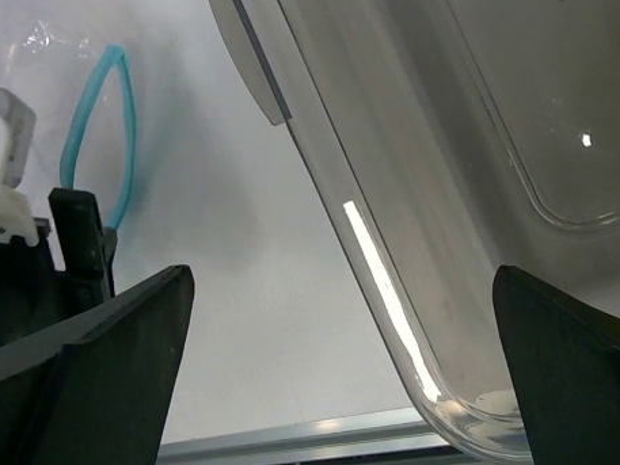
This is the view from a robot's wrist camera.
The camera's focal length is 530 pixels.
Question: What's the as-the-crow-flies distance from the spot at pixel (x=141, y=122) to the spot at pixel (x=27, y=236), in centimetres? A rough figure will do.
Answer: about 14cm

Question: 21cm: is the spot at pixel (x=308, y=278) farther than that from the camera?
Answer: yes

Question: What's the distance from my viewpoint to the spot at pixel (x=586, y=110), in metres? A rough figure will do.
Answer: about 0.24m

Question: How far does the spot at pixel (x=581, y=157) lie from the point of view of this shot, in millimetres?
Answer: about 250mm

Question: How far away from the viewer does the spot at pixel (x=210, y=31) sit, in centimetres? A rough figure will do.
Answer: about 34cm

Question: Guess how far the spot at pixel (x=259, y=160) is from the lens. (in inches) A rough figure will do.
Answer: about 13in

